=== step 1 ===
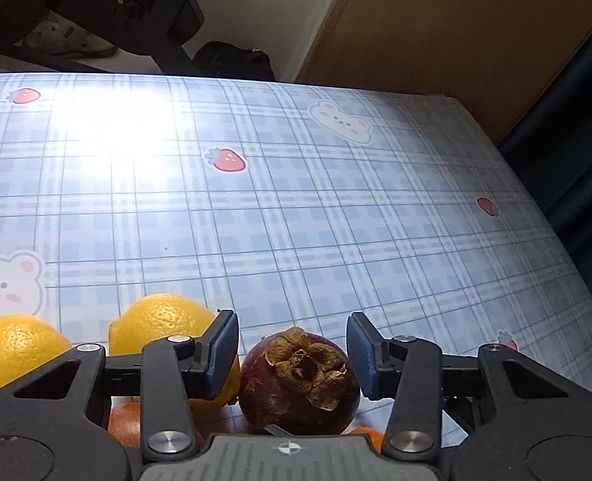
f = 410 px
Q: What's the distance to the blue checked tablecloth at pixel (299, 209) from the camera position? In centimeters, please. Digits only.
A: 29.2
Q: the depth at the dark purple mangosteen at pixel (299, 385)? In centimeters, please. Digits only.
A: 14.8
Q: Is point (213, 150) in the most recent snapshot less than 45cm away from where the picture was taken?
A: yes
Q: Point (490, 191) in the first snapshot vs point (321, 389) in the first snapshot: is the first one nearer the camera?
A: no
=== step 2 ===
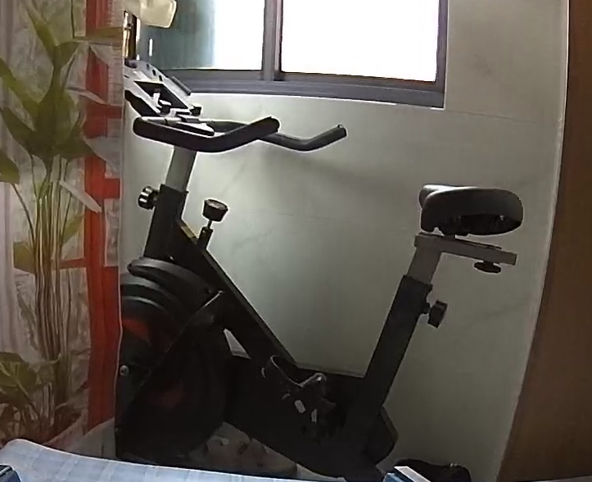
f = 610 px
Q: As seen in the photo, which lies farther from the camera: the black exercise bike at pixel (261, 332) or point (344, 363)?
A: point (344, 363)
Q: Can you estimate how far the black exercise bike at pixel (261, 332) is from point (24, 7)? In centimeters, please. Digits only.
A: 80.8
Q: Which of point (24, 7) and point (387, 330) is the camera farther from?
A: point (387, 330)
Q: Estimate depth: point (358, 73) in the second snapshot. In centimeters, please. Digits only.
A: 161.5
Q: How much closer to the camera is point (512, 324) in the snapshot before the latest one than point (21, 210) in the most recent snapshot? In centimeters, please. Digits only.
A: 71.4
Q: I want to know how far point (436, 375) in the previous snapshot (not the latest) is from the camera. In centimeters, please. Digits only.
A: 8.3
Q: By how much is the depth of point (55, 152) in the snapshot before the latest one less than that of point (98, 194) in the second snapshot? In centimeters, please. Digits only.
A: 96.3
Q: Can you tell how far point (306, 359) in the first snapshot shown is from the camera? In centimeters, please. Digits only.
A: 15.3
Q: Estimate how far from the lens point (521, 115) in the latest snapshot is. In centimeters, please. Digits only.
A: 131.8
